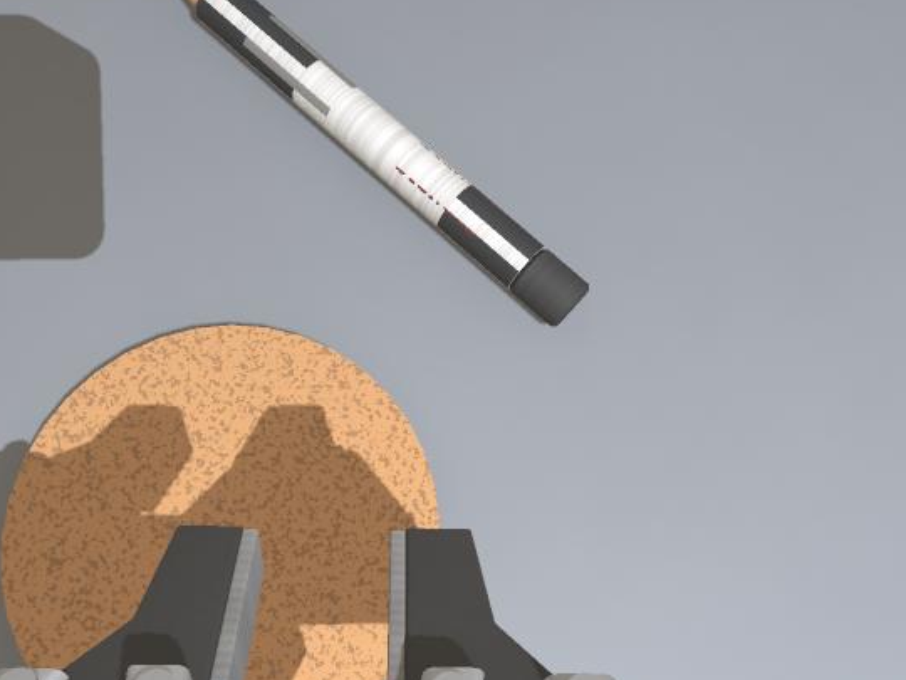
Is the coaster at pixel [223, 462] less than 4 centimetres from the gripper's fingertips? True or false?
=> false
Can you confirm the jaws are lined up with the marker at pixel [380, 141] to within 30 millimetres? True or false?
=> true
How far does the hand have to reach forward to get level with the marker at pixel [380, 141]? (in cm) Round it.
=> approx. 11 centimetres
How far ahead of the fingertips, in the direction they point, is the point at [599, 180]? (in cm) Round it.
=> approx. 12 centimetres
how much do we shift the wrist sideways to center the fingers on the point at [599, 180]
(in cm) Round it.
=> 6 centimetres right
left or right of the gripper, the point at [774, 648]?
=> right
